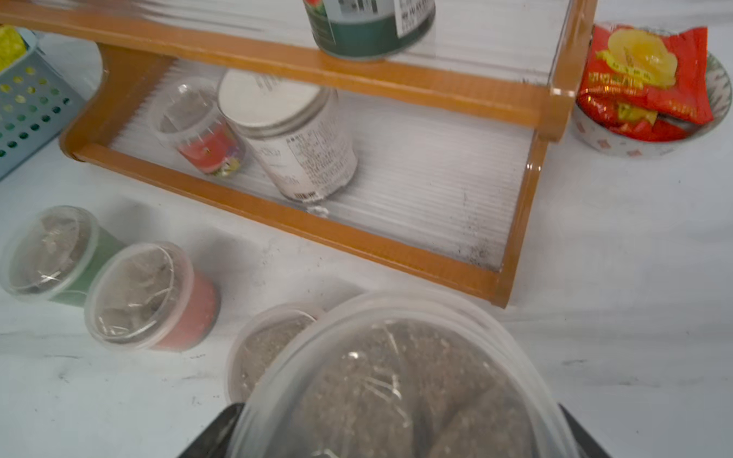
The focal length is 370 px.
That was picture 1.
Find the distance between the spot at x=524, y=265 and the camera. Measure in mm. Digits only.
294
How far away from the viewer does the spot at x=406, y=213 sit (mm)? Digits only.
338
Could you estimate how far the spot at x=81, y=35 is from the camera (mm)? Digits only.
286
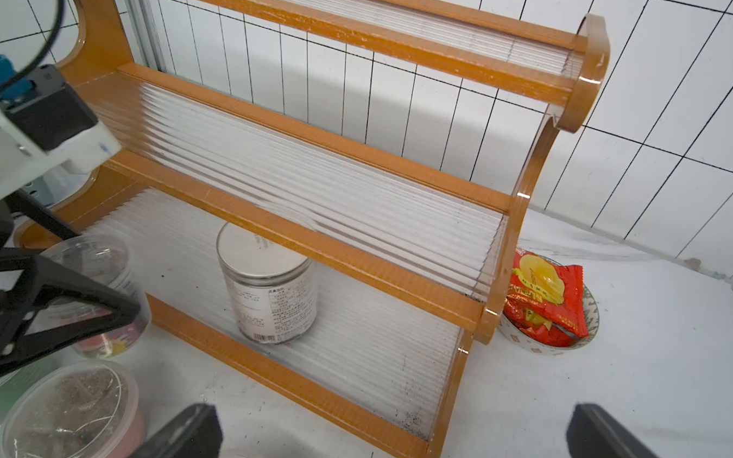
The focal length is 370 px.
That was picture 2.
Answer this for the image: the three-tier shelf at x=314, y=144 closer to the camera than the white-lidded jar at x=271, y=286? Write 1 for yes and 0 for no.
0
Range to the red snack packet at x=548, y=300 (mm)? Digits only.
380
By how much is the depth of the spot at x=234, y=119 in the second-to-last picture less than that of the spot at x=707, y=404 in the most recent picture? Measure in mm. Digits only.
105
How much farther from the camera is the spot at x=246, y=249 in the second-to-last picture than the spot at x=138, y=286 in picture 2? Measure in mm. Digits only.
67
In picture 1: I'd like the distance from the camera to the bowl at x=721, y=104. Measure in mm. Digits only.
261
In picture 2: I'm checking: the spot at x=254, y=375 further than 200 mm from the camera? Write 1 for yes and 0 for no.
1
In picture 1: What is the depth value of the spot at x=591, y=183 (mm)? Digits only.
312
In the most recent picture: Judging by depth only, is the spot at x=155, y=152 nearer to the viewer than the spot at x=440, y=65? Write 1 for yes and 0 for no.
0
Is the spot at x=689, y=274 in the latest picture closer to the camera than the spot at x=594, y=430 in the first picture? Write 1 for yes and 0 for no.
0
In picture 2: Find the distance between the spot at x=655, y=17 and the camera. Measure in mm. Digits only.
401
